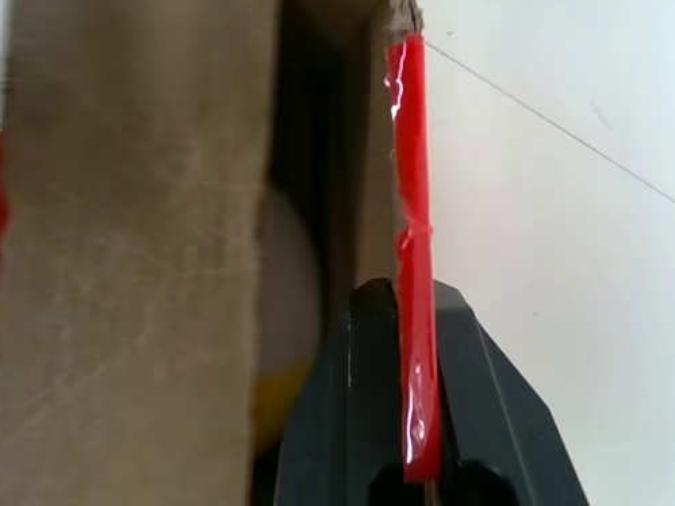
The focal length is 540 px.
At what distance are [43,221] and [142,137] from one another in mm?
24

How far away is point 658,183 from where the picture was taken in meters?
0.277

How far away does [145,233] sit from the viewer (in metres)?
0.103

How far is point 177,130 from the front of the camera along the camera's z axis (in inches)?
4.22

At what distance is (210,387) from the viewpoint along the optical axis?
96 mm

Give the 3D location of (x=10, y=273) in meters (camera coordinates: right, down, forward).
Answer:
(-0.060, 0.004, 0.100)

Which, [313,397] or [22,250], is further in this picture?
[22,250]

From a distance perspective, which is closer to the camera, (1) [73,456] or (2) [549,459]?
(2) [549,459]

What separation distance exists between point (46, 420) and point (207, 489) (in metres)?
0.030

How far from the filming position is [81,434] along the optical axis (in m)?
0.092

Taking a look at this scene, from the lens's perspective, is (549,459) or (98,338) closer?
(549,459)

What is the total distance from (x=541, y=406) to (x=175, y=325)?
0.064 metres

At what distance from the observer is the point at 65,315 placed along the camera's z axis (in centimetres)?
9.9

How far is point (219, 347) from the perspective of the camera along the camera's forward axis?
96mm

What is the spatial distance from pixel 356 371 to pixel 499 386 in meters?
0.018

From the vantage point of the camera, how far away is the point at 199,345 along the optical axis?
0.316ft

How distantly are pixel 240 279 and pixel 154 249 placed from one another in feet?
0.057

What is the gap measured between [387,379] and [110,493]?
2.21 inches

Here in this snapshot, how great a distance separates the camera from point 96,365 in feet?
0.313

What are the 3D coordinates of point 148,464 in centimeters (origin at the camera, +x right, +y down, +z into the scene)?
(-3.2, 3.6, 9.1)

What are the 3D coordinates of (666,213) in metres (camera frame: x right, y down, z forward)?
(0.175, -0.021, 0.273)
